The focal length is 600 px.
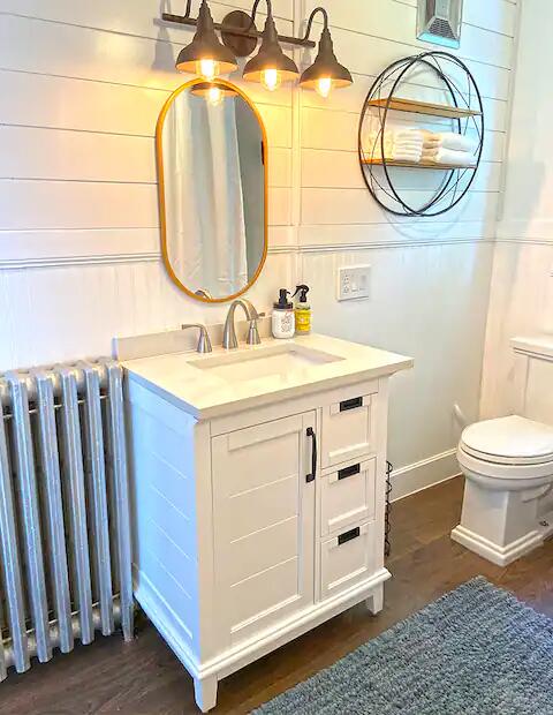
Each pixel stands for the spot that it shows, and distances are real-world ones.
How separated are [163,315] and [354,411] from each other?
0.68 meters

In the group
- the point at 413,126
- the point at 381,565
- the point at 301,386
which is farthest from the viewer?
the point at 413,126

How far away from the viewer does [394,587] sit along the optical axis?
2.15 m

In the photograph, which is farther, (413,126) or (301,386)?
(413,126)

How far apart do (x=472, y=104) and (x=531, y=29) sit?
0.43 m

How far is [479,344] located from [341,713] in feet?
6.29

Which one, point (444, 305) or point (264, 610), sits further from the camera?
point (444, 305)

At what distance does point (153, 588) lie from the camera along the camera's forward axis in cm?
182

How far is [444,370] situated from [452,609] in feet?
3.81

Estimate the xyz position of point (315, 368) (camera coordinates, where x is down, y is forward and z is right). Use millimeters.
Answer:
(33, 1775, 115)

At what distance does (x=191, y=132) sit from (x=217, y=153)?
112mm

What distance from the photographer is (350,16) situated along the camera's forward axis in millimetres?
2145

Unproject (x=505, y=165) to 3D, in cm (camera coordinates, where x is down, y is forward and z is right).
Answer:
(-90, 281, 108)

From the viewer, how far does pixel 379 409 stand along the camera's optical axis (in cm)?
186

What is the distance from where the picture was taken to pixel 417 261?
8.50 ft

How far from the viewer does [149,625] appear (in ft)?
6.42

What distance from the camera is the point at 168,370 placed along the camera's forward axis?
68.2 inches

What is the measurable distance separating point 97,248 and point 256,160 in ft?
2.07

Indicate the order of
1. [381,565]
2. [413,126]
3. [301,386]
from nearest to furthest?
[301,386], [381,565], [413,126]

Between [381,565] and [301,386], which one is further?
[381,565]

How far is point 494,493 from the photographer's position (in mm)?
2318

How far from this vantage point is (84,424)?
5.61 feet

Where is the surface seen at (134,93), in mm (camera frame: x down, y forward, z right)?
(-763, 1731, -413)
